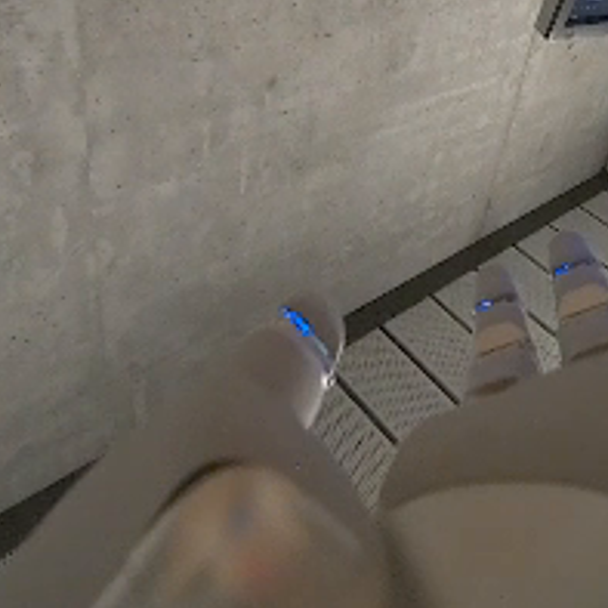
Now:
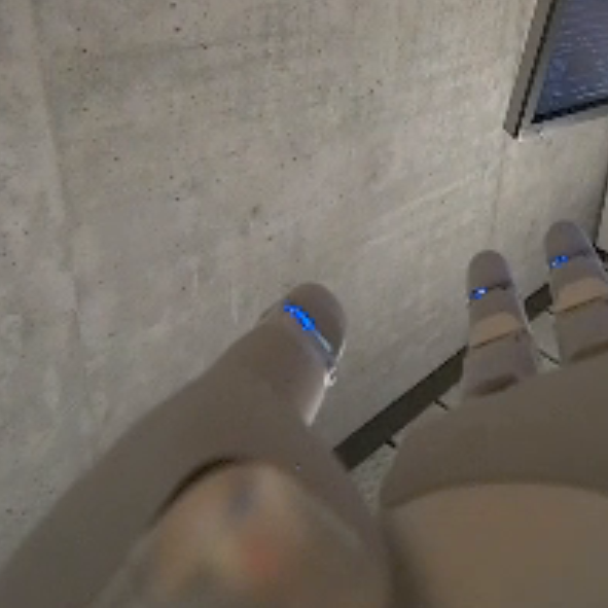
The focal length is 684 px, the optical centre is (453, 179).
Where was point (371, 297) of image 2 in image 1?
[377, 187]
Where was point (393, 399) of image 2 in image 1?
[389, 288]
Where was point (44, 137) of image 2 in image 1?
out of view
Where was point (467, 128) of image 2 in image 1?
[493, 29]
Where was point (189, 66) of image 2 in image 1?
out of view
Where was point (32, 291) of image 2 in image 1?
[44, 131]
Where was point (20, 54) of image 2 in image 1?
out of view
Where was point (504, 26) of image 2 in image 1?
out of view
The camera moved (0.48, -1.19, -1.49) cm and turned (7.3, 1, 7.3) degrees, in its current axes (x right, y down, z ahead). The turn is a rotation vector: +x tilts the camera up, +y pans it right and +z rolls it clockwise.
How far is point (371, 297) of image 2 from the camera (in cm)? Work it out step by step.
In image 1: (377, 187)
Lens distortion: small, but non-square pixels can throw off triangulation
Depth ≈ 166.2 cm
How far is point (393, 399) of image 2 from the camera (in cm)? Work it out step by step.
In image 1: (389, 288)
Lens distortion: small, but non-square pixels can throw off triangulation
Depth ≈ 188.2 cm
